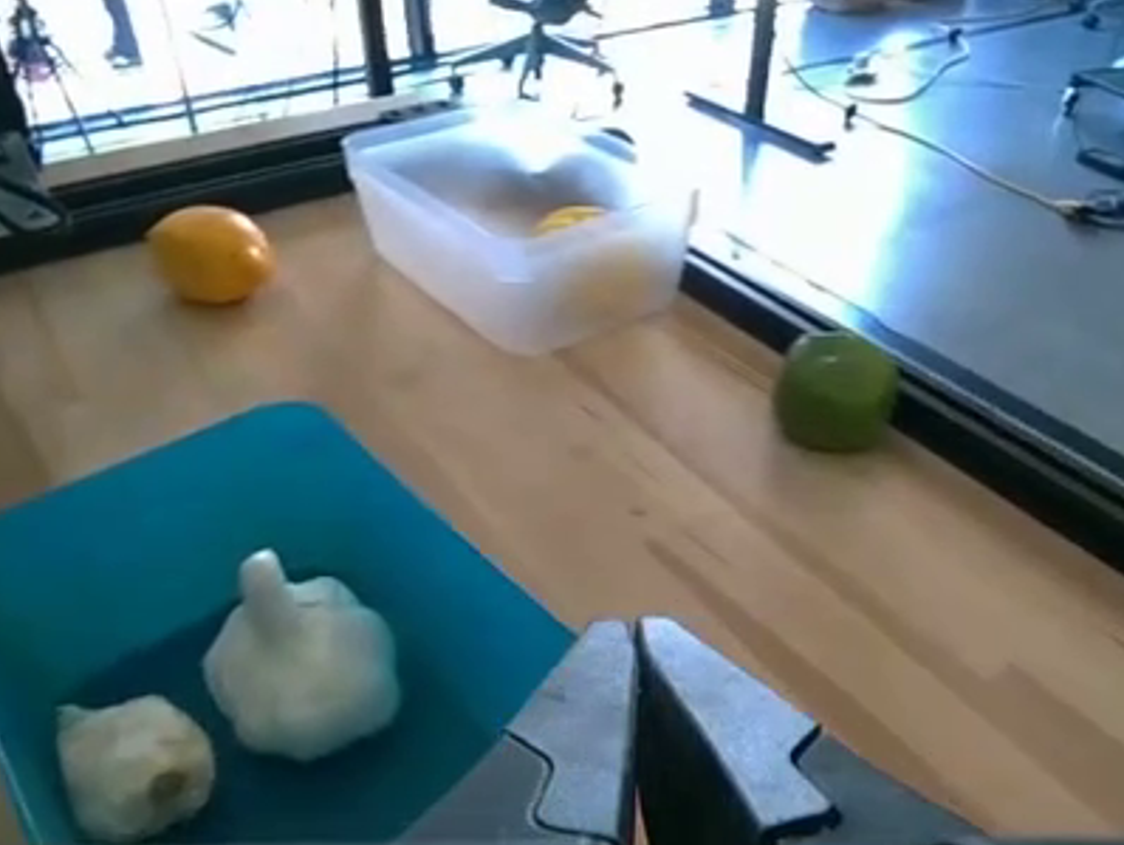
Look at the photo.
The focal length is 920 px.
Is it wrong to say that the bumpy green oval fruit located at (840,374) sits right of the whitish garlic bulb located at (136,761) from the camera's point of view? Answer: no
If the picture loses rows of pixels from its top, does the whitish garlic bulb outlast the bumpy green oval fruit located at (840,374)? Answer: yes
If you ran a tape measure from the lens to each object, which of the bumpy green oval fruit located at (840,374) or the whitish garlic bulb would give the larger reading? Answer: the bumpy green oval fruit
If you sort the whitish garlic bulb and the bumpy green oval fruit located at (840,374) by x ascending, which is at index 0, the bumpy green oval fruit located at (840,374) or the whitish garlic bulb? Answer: the whitish garlic bulb
